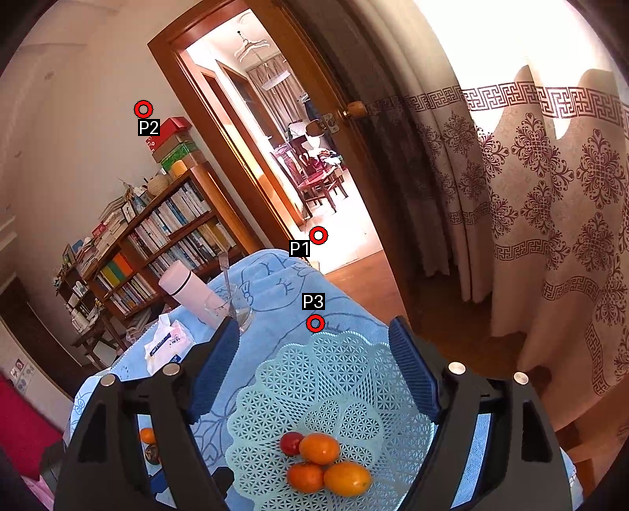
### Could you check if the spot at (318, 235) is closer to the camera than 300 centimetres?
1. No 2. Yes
2.

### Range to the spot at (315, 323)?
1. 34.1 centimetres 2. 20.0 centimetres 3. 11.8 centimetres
1.

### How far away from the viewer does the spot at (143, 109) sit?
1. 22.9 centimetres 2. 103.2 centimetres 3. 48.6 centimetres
2.

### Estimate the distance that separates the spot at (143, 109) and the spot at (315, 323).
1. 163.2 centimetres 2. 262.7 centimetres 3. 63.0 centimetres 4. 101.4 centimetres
1.

